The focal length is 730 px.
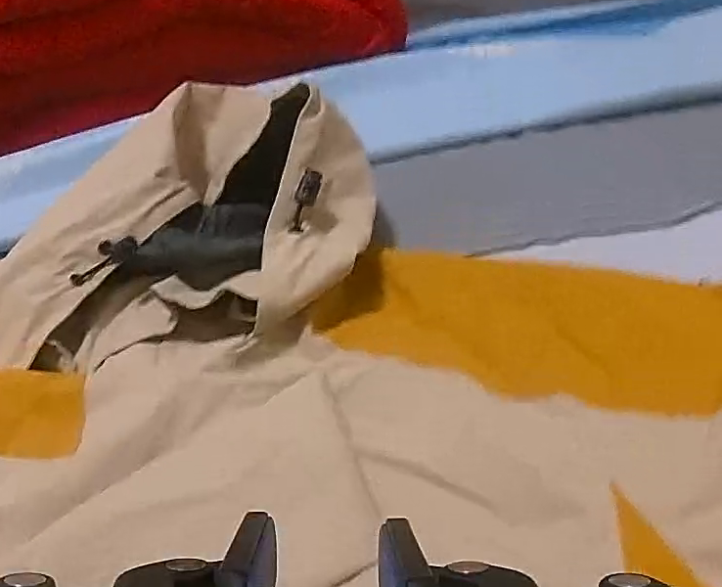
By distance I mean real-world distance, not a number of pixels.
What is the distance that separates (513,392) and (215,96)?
1.311ft

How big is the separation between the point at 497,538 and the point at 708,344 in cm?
16.2

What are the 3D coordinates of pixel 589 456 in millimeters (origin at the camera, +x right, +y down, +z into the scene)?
(106, 73, 320)

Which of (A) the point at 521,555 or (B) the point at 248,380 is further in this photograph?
(B) the point at 248,380

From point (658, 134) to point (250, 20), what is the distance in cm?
39.4

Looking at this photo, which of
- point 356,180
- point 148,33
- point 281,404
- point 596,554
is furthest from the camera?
point 148,33

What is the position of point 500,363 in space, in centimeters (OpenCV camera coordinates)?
(7.4, 3.6, 38.4)

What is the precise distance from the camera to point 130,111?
28.42 inches

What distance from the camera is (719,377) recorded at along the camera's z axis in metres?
0.34

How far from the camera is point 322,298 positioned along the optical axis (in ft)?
1.41

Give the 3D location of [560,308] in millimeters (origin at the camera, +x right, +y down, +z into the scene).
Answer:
(113, 7, 407)

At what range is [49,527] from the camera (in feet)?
1.09

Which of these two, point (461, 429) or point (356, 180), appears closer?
point (461, 429)

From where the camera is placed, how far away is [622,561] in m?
0.27

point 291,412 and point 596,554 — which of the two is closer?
point 596,554

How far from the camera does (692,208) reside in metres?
0.49

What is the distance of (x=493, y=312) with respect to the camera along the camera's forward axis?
0.41 metres

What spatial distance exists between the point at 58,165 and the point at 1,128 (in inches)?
4.61

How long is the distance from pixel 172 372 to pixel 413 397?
0.462ft

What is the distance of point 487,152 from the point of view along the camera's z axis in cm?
60.9

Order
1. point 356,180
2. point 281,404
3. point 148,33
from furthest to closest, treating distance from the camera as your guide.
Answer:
1. point 148,33
2. point 356,180
3. point 281,404

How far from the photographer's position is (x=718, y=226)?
1.547 ft

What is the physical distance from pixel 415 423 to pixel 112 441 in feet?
0.52
